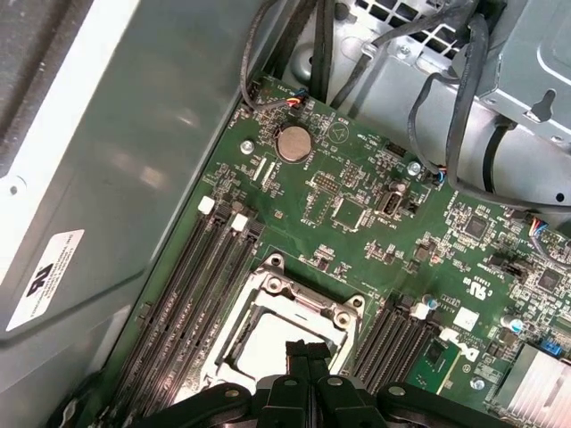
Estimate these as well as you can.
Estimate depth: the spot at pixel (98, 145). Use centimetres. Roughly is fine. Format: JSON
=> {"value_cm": 9}
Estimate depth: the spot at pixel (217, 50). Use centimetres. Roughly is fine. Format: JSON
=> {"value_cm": 14}
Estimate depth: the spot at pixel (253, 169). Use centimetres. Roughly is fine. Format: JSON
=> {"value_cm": 21}
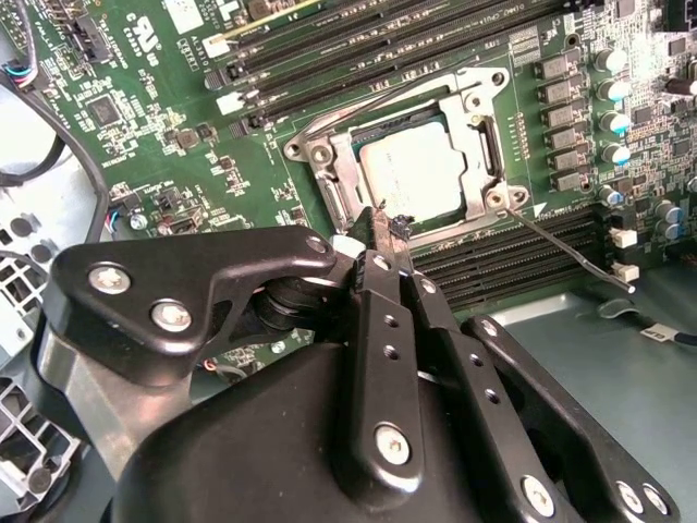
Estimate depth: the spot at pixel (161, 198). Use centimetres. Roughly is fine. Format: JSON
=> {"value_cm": 21}
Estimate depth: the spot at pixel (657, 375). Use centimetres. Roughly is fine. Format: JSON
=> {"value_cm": 18}
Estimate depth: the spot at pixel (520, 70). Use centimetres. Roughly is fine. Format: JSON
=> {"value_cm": 18}
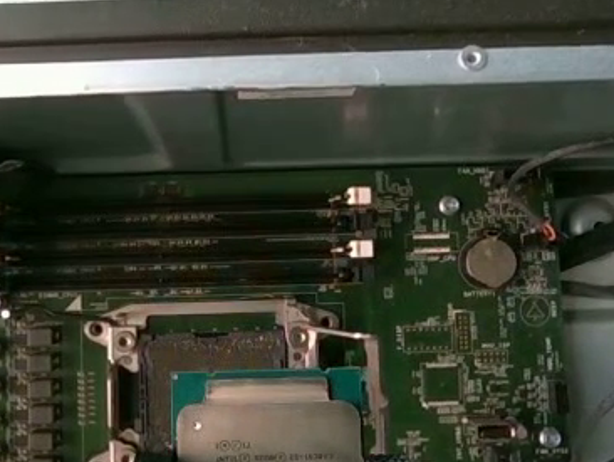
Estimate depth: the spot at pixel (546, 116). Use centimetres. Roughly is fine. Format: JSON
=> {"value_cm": 20}
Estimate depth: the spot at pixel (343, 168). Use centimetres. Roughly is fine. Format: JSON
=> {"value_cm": 28}
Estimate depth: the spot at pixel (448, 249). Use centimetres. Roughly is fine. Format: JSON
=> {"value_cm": 28}
